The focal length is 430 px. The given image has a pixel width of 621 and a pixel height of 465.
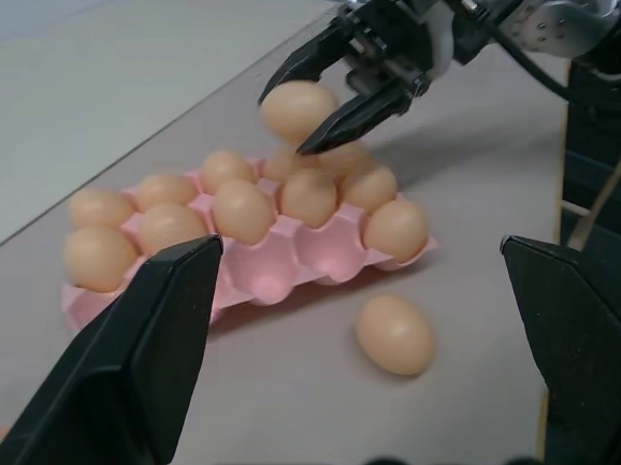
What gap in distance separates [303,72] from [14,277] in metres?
0.24

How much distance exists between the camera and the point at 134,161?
1.283 ft

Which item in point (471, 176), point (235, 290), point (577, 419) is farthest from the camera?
point (471, 176)

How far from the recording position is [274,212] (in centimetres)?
28.1

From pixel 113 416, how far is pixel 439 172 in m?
0.34

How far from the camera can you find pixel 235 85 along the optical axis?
0.51 m

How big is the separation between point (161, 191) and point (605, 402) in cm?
27.0

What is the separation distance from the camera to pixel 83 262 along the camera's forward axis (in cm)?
24.7

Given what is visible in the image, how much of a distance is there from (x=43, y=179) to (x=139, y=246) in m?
0.18

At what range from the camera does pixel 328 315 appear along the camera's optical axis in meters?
0.26

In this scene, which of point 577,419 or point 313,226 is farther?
point 313,226

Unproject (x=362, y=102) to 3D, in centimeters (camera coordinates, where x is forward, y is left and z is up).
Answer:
(24.7, -3.1, 7.7)

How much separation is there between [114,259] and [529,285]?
0.753ft

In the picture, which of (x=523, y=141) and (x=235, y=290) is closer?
(x=235, y=290)

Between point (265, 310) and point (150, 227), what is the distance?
8.6 cm

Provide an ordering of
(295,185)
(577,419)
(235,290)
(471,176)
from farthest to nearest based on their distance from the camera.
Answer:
(471,176), (295,185), (235,290), (577,419)

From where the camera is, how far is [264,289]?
0.26 meters

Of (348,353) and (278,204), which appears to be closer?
(348,353)

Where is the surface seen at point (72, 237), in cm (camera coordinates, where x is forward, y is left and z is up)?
(25.4, 14.2, -0.3)

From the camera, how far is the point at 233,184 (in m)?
0.28

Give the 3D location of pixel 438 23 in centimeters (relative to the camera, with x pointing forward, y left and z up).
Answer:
(26.1, -8.1, 13.3)

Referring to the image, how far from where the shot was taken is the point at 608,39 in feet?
0.92

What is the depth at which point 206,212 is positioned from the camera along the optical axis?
0.28m
